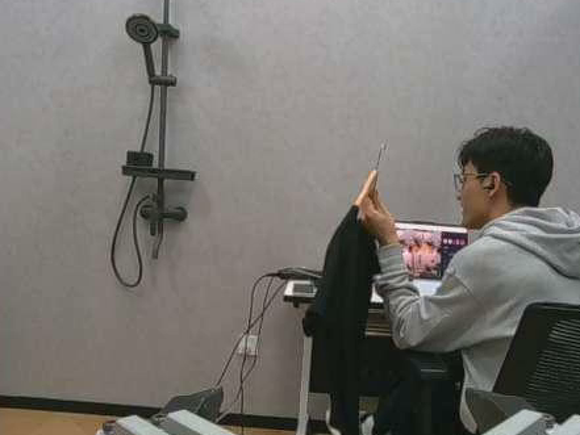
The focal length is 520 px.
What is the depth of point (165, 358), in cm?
233.5
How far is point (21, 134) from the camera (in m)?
2.167
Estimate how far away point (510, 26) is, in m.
2.075
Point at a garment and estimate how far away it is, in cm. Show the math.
Pixel: (526, 256)
Edges: (415, 348), (574, 213)
Size in the image = sqrt((574 - 415)^2 + (348 - 213)^2) = 209 px
Real size: about 47.8 cm
Distance from the camera = focal length * real size / size in the image = 520 * 47.8 / 209 = 118.9 cm
